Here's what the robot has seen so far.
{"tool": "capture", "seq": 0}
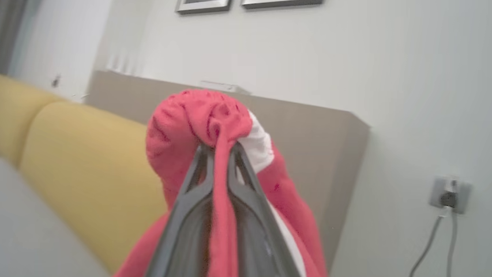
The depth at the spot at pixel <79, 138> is 0.97m.
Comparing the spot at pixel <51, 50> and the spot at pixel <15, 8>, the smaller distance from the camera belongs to the spot at pixel <51, 50>.
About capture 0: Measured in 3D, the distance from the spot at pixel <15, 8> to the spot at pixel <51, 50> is 1.27m.
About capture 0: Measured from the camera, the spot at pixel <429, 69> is 0.93m away.
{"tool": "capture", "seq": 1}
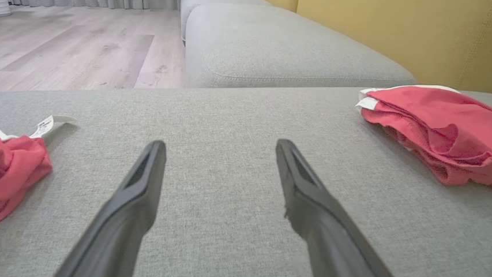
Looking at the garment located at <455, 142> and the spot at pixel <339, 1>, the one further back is the spot at pixel <339, 1>.
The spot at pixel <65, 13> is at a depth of 2.75m.
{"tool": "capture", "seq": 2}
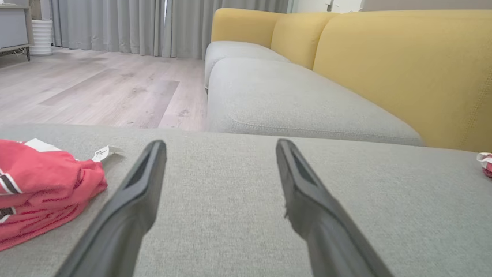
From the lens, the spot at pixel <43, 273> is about 0.20m away.
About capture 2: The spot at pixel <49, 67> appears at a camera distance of 2.33m.
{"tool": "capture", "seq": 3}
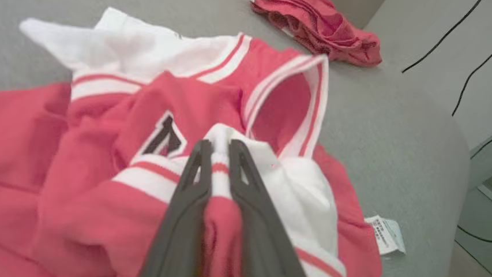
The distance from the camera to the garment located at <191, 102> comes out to 0.14m.
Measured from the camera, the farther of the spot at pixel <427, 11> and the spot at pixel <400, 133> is the spot at pixel <427, 11>.
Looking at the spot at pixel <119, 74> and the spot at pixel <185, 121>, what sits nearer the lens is the spot at pixel <185, 121>.
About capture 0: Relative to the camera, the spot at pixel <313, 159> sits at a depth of 0.82m.
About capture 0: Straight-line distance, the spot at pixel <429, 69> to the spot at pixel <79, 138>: 1.22m.
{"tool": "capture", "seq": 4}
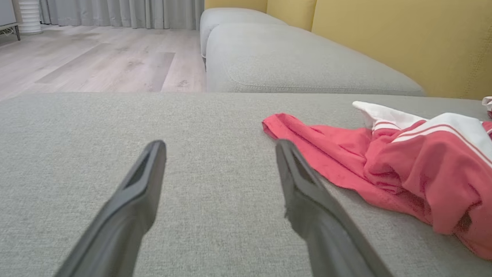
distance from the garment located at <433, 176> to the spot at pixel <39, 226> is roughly 0.30m
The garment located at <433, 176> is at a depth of 0.21m.
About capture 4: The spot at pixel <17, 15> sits 2.31m from the camera.
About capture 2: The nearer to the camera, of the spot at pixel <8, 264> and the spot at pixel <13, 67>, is the spot at pixel <8, 264>.
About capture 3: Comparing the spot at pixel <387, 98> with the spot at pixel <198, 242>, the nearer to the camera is the spot at pixel <198, 242>.
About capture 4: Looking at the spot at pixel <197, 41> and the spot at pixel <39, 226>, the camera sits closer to the spot at pixel <39, 226>.
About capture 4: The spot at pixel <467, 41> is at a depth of 0.73m.
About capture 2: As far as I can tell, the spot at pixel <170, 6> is 3.42m from the camera.
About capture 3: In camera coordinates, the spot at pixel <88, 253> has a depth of 0.10m.
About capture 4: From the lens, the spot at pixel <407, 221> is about 0.25m away.
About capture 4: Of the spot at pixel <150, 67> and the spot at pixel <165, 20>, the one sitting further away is the spot at pixel <165, 20>.
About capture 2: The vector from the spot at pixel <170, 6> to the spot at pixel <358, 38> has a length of 2.88m.
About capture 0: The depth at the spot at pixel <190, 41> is 1.58m.
